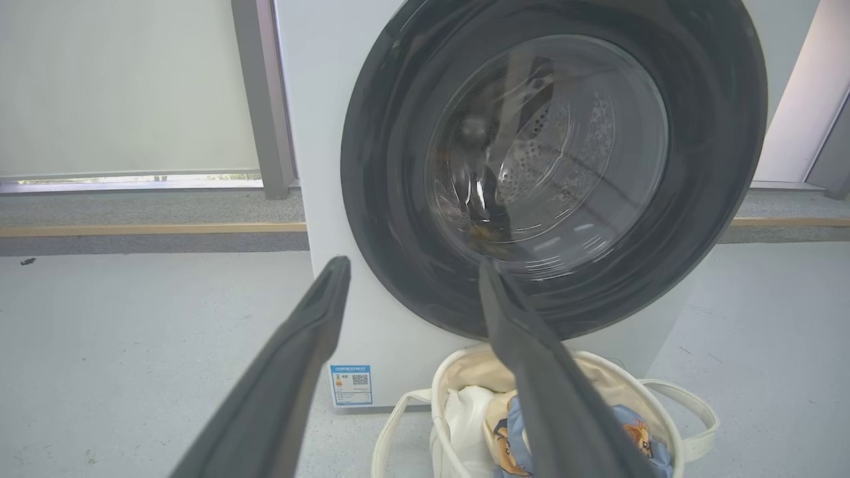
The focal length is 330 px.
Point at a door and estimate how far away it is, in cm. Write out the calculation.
Pixel: (716, 133)
Edge pixels: (341, 169), (754, 169)
Apparent size = 754 - 341 = 413 px
True size ≈ 47.0 cm
Distance from the camera = focal length × true size / apparent size = 330 × 47.0 / 413 = 37.6 cm
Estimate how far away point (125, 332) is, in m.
0.789
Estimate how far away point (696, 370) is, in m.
0.723
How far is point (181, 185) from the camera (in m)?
1.156
